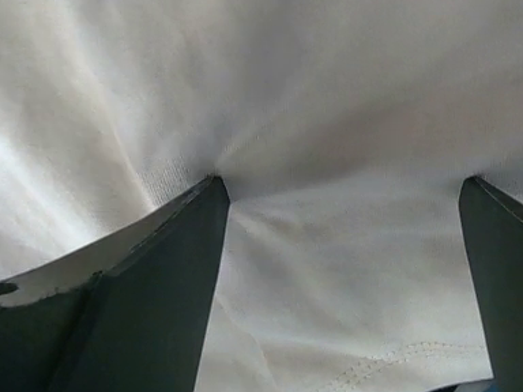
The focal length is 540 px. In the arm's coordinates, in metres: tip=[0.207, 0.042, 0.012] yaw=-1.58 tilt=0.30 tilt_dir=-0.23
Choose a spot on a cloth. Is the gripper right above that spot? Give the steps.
Cloth: at (347, 0)
Where the gripper would land: (336, 188)
Offset right in the image ≈ 0.004 m
Offset up in the image ≈ 0.053 m
Image right, in the arm's axes = (cos(yaw), sin(yaw)) = (cos(-1.58), sin(-1.58)) = (-0.009, -1.000)
Image up, in the arm's axes = (-sin(yaw), cos(yaw)) = (1.000, -0.009)
Move = offset right · image right + offset up · image up = 0.004 · (-0.009, -1.000) + 0.053 · (1.000, -0.009) = (0.053, -0.004) m
Target = tip + move = (0.207, 0.042) + (0.053, -0.004) = (0.260, 0.038) m
Length of the move = √(0.053² + (-0.004)²) = 0.053 m
Lined up (within 0.02 m)? 0.053 ≥ 0.02, so no
